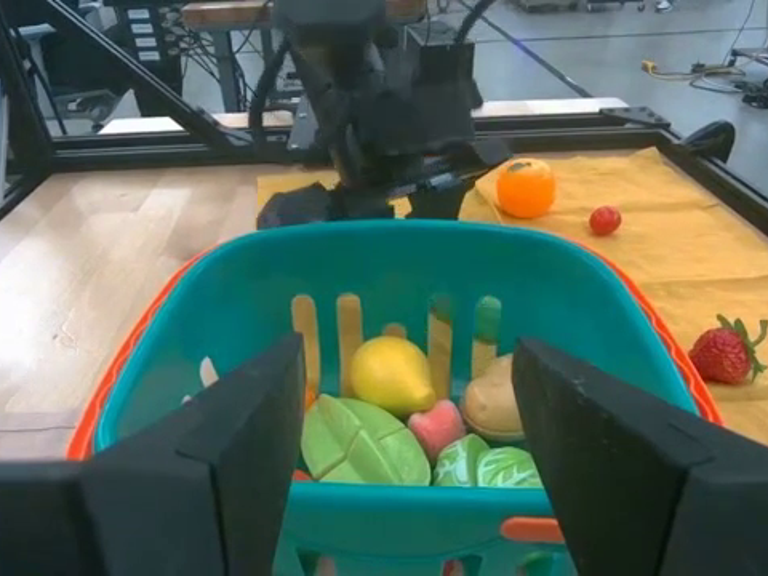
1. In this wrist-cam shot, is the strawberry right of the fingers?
Yes
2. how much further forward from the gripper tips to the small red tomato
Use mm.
That'd be 336 millimeters.
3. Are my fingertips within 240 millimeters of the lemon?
Yes
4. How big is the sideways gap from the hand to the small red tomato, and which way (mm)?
Maybe 196 millimeters right.
